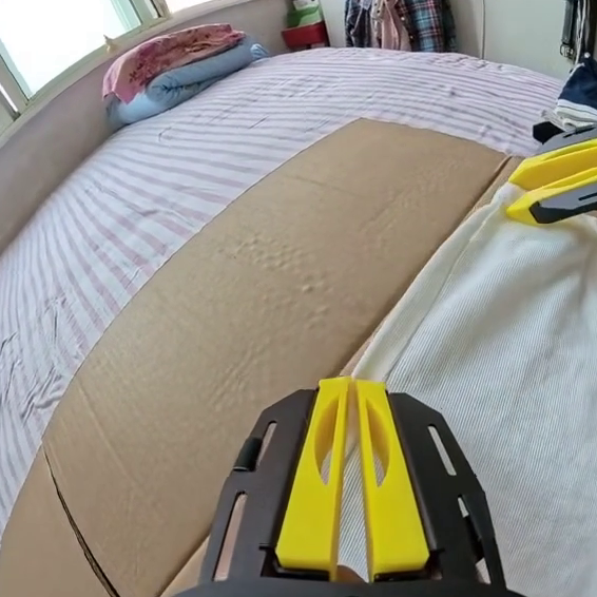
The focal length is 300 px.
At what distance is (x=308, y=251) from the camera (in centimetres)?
27.0

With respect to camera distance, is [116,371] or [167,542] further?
[116,371]

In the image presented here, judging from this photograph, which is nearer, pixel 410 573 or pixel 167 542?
pixel 410 573

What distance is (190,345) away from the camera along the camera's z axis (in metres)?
0.245

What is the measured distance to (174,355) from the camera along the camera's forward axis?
244 mm

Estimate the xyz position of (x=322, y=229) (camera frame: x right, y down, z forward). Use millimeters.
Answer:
(21, -66, 284)

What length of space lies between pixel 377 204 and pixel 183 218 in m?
0.253

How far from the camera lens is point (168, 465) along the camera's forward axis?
0.184 metres

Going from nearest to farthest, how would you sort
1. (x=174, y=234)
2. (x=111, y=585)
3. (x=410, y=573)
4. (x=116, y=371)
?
(x=410, y=573)
(x=111, y=585)
(x=116, y=371)
(x=174, y=234)

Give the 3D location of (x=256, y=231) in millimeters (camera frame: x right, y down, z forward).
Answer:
(-44, -71, 314)

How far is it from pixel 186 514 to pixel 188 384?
9.8 cm

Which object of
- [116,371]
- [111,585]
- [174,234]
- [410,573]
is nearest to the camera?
[410,573]

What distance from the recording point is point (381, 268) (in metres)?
0.236

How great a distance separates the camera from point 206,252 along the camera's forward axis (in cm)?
32.0

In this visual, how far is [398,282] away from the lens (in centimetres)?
22.4

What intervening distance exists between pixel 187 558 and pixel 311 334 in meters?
0.182

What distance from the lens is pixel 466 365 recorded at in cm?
15.7

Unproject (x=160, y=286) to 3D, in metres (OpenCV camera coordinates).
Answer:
(-0.148, -0.019, 0.310)

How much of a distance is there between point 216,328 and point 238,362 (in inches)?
1.69

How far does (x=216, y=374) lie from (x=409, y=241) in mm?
194

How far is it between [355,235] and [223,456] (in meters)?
0.210

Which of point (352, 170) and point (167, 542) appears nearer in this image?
point (167, 542)

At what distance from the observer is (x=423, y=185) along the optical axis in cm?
29.9
